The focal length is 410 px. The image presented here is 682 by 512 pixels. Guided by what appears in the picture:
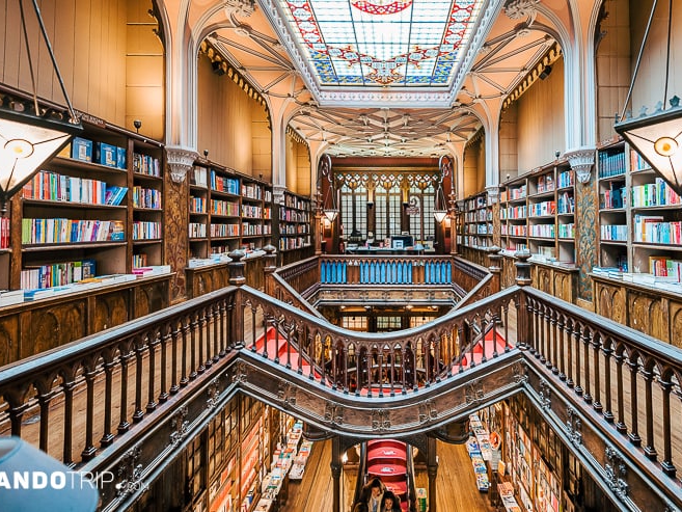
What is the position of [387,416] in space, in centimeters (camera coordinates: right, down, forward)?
(50, 172, 433)

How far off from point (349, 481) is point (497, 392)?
5174 millimetres

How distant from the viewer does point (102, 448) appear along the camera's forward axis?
2236 mm

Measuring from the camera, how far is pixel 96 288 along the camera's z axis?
3921mm

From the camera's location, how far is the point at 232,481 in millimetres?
5693

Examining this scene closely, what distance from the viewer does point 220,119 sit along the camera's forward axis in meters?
7.69

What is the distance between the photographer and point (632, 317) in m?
4.79

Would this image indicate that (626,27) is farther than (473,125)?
No

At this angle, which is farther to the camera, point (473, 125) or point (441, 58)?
point (473, 125)

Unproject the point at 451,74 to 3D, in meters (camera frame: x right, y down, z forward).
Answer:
(2.31, -3.82, 8.55)

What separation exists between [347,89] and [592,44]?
16.3 feet

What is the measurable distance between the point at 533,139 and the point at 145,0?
7.73 metres

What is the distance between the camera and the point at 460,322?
4.17 meters

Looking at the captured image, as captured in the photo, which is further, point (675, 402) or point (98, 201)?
point (98, 201)

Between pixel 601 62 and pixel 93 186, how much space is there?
6.75m

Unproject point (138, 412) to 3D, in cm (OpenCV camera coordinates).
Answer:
(-128, 99, 255)

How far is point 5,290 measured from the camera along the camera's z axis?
3.12m

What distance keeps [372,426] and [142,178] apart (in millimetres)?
4023

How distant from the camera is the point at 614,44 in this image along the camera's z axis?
5.82 metres

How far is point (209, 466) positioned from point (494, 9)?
7.04 metres

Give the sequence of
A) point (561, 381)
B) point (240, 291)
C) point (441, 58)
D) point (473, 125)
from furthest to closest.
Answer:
point (473, 125)
point (441, 58)
point (240, 291)
point (561, 381)

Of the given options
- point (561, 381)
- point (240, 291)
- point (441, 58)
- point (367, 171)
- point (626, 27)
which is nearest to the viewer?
point (561, 381)

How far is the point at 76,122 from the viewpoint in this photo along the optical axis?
2.22 m
